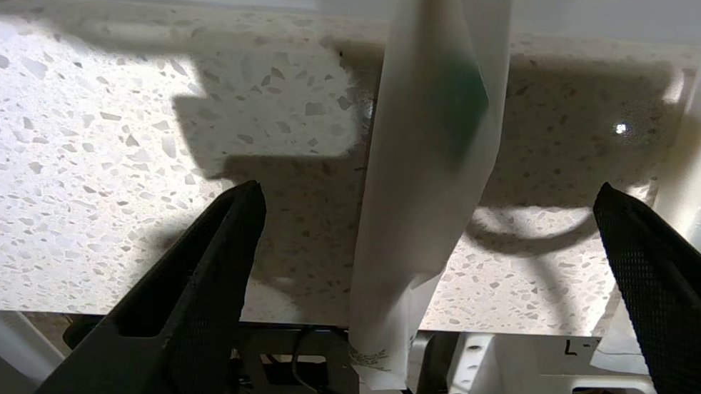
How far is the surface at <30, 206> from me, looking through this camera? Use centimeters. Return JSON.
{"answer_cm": 15.1}
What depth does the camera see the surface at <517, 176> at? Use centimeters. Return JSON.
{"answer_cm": 12.7}
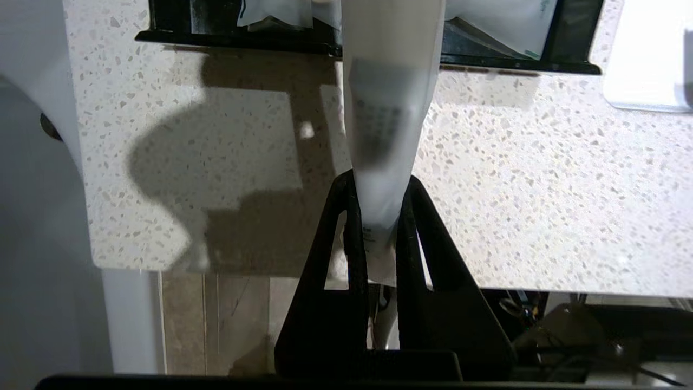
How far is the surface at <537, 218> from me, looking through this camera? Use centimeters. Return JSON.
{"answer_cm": 23.4}
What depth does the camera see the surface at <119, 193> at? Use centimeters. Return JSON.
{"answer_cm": 22.2}
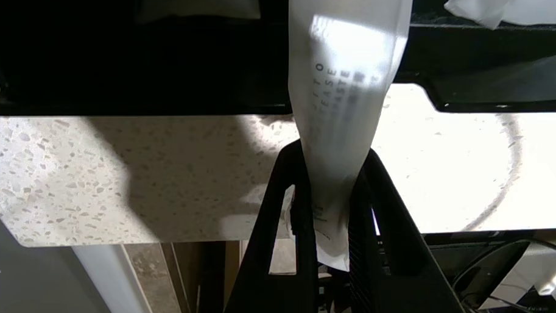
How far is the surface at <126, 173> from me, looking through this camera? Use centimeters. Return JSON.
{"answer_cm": 19.9}
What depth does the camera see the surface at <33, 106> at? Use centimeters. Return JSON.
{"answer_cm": 11.3}
